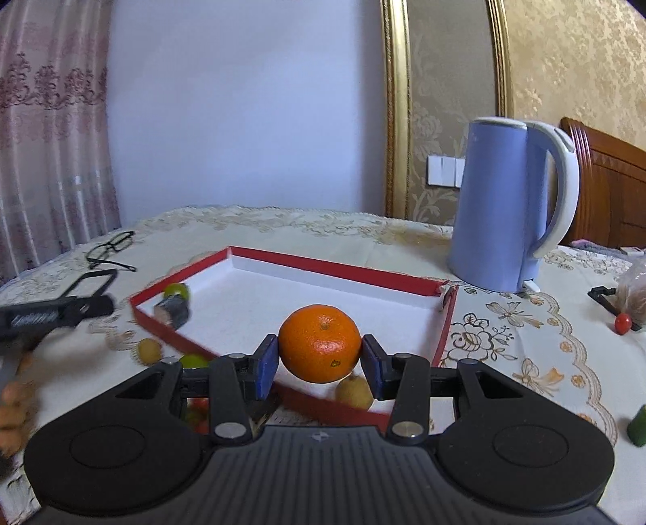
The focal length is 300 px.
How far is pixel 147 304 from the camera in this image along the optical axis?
0.322 meters

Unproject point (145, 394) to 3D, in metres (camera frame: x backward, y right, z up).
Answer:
(-0.072, -0.051, -0.036)

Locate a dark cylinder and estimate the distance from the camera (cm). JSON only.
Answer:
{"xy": [173, 313], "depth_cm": 28.9}

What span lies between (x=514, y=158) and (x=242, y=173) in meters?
0.949

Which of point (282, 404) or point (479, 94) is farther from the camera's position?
point (479, 94)

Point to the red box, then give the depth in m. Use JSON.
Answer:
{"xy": [343, 269], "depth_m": 0.365}

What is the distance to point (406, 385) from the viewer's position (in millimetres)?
75

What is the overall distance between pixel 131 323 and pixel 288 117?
875mm

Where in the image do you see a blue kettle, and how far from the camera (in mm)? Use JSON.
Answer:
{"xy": [513, 202], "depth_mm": 318}

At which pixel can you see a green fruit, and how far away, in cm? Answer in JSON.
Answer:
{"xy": [177, 290], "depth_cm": 32.9}

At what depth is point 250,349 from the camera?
0.909ft

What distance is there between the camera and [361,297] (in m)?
0.356

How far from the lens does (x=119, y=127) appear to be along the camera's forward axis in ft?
3.440

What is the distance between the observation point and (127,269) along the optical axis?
46.1 centimetres

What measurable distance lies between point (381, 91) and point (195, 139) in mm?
715

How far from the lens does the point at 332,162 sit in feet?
3.236

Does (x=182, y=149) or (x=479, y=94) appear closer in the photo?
(x=479, y=94)

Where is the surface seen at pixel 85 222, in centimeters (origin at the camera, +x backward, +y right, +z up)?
(-106.6, -107.6, 21.7)

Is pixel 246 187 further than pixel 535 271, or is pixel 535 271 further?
pixel 246 187

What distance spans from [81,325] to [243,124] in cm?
90.6

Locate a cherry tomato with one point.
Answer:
(623, 322)

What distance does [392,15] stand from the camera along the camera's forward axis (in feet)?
2.120
